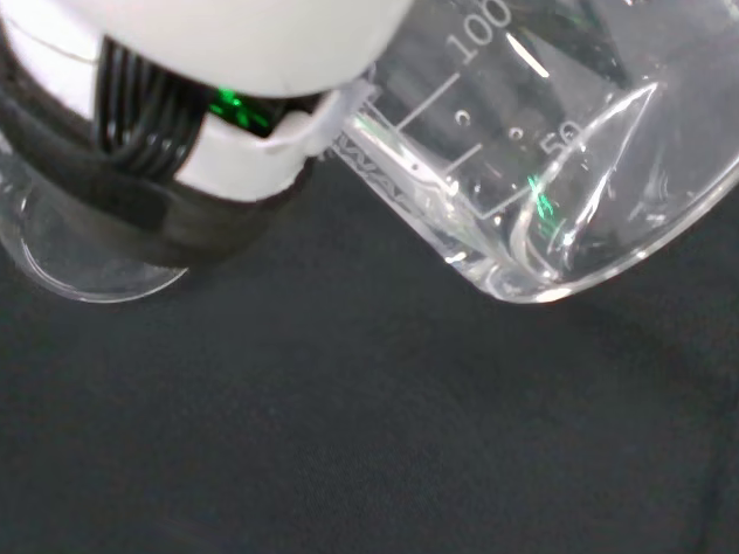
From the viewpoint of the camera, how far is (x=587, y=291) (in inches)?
10.39

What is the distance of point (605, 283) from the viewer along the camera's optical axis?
0.267 metres

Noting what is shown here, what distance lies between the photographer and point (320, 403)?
0.225 meters

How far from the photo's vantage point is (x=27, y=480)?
0.199 metres

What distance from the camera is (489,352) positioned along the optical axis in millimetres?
245

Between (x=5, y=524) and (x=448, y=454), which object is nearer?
(x=5, y=524)

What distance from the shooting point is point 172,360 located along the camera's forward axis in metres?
0.222

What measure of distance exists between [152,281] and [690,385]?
0.619 ft

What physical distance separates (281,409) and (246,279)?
4.6 cm

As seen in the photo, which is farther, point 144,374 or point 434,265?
point 434,265

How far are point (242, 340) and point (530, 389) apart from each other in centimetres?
9.8

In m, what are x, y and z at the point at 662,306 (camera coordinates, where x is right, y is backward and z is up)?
(0.109, -0.268, -0.011)

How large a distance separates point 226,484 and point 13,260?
9.7 centimetres

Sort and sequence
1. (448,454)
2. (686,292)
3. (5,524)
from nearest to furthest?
(5,524)
(448,454)
(686,292)

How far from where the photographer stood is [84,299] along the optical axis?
0.225 meters

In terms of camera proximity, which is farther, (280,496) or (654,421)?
(654,421)

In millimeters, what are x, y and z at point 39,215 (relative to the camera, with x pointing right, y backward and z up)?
(-107, -233, 20)

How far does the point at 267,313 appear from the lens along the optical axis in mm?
235

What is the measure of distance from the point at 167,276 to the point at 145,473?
0.063 m

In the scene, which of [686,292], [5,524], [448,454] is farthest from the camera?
[686,292]

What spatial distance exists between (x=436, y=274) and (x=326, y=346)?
4.9 centimetres

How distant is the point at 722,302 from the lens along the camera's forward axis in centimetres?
27.4

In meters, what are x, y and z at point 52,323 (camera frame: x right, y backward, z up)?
(-0.097, -0.220, -0.014)
